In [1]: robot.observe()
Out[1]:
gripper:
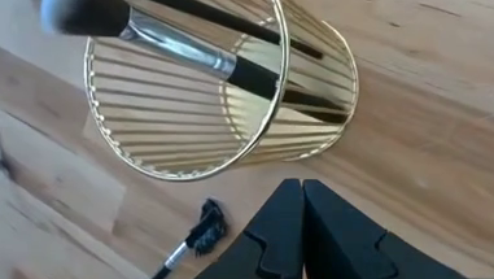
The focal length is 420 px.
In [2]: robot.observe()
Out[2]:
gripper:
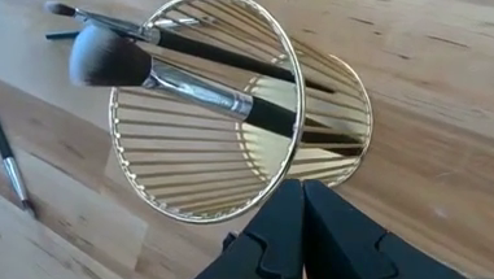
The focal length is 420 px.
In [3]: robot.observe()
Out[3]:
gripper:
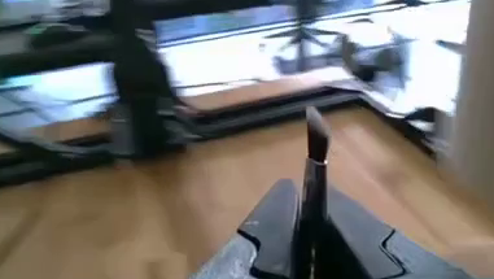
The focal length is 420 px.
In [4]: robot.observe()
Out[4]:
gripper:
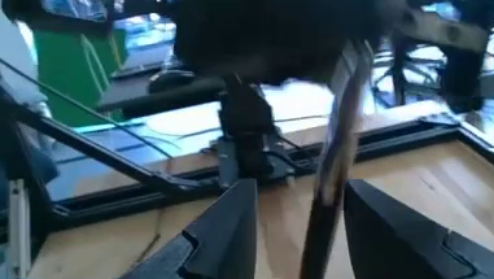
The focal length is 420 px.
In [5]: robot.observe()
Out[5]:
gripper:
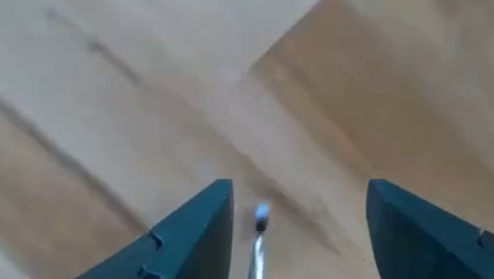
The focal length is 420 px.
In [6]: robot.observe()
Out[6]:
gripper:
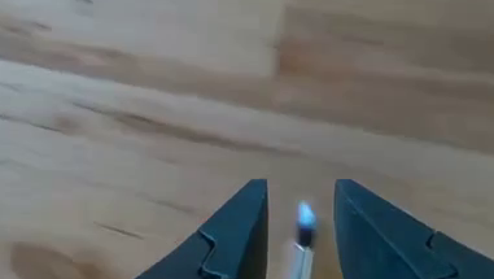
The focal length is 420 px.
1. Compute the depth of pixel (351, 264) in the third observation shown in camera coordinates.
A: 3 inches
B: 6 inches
A: 3 inches
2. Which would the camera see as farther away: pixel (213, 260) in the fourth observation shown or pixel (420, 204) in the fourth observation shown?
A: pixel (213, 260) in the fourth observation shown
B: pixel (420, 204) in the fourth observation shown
B: pixel (420, 204) in the fourth observation shown
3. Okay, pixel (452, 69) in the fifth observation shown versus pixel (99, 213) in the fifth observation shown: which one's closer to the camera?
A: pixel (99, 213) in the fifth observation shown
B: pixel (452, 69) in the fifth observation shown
B: pixel (452, 69) in the fifth observation shown
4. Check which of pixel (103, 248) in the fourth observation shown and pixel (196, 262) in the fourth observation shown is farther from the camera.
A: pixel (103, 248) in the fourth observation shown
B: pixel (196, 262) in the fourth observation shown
A: pixel (103, 248) in the fourth observation shown
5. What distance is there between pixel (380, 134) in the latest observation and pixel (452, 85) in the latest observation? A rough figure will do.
1 inch
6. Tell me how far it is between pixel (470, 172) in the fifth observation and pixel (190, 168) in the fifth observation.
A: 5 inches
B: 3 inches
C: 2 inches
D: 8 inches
B: 3 inches
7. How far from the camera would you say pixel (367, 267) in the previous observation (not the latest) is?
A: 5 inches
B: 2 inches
A: 5 inches
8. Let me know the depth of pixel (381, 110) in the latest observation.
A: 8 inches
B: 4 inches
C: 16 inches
B: 4 inches
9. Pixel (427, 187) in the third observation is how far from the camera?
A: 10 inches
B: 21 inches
B: 21 inches
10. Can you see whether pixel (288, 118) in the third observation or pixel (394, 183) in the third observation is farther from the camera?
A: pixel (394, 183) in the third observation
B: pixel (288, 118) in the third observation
B: pixel (288, 118) in the third observation
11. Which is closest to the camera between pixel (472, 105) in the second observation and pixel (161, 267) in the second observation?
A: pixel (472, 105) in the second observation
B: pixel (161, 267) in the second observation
A: pixel (472, 105) in the second observation
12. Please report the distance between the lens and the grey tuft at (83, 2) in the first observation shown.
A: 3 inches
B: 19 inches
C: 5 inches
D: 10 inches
C: 5 inches
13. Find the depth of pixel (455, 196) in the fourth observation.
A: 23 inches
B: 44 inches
A: 23 inches
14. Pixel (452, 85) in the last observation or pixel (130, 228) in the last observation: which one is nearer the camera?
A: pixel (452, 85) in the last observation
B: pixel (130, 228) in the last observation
A: pixel (452, 85) in the last observation
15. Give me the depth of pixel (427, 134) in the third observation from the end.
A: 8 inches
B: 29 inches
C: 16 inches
B: 29 inches
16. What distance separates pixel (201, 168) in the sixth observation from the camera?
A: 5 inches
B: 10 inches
A: 5 inches
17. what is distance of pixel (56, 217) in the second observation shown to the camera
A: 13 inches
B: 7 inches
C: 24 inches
A: 13 inches
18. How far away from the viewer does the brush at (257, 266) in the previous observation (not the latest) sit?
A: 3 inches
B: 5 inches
B: 5 inches
